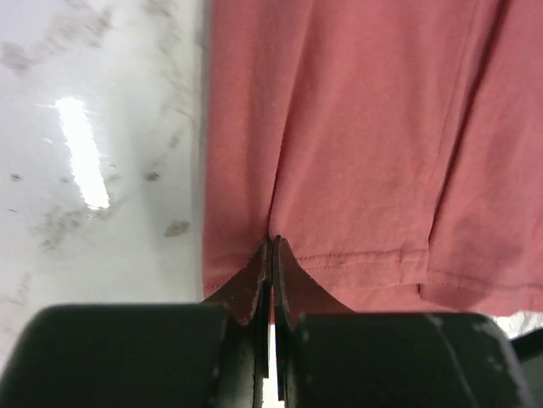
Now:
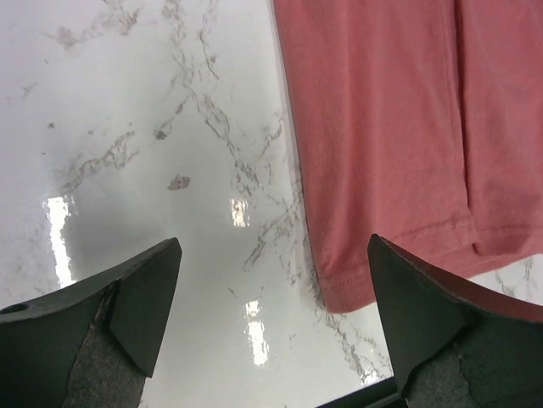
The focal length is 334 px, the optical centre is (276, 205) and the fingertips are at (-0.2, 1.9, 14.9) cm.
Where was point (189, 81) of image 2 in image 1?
[185, 104]
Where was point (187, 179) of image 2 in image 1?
[185, 223]
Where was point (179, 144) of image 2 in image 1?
[175, 185]
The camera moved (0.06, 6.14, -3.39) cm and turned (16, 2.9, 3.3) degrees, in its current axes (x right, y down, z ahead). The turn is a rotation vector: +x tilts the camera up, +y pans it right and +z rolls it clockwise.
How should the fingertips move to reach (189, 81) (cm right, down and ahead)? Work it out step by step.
Same point in image 1: (185, 104)
Lens distortion: small
Corrected for the turn = (185, 104) rotated by (-16, -2.9, -3.3) degrees = (168, 205)
Shift in y = 205 - 81 = 124 px
Pixels from centre = 205 - 205 = 0 px
Depth = (focal length * move down - pixels from centre * move ahead) / shift = (334 * 6.14 - 0 * (-3.39)) / 124 = (2050.76 - 0) / 124 = 2050.76 / 124 = 16.5 cm
Right of the camera = (x - centre x) * depth / focal length = (189 - 276) * 16.5 / 334 = -4.3 cm
Down from the camera = (y - centre y) * depth / focal length = (81 - 205) * 16.5 / 334 = -6.1 cm
Offset = (right, down, depth) - fingertips = (-4.3, -6.1, 16.5) - (-0.2, 1.9, 14.9) = (-4.1, -8.0, 1.6) cm
Between the fingers? no
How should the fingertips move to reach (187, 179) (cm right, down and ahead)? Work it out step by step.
Same point in image 1: (185, 223)
Lens distortion: small
Corrected for the turn = (185, 223) rotated by (-16, -2.9, -3.3) degrees = (165, 328)
Shift in y = 328 - 179 = 149 px
Pixels from centre = 328 - 205 = 123 px
Depth = (focal length * move down - pixels from centre * move ahead) / shift = (334 * 6.14 - 123 * (-3.39)) / 149 = (2050.76 - (-416.97)) / 149 = 2467.73 / 149 = 16.6 cm
Right of the camera = (x - centre x) * depth / focal length = (187 - 276) * 16.6 / 334 = -4.4 cm
Down from the camera = (y - centre y) * depth / focal length = (179 - 205) * 16.6 / 334 = -1.3 cm
Offset = (right, down, depth) - fingertips = (-4.4, -1.3, 16.6) - (-0.2, 1.9, 14.9) = (-4.2, -3.2, 1.7) cm
Between the fingers? no
